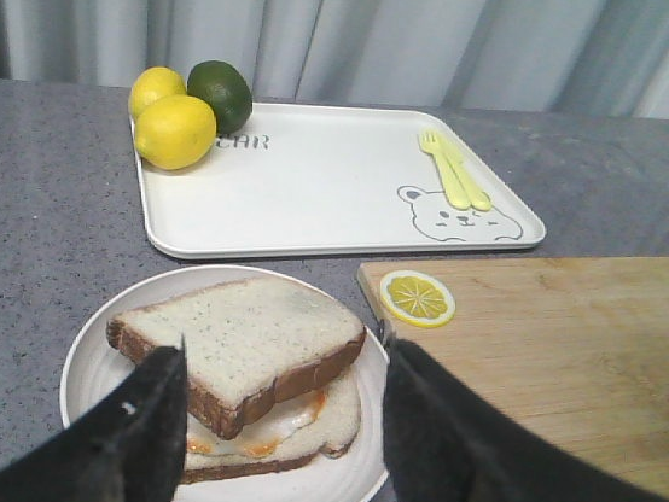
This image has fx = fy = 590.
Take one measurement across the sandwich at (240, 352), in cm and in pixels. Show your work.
True size ~ 12.3 cm
Opposite edges: (222, 284), (273, 471)
Size in the image = sqrt((273 - 222)**2 + (471 - 284)**2) = 194 px
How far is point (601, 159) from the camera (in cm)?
75.5
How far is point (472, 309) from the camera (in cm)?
45.0
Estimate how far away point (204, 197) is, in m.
0.530
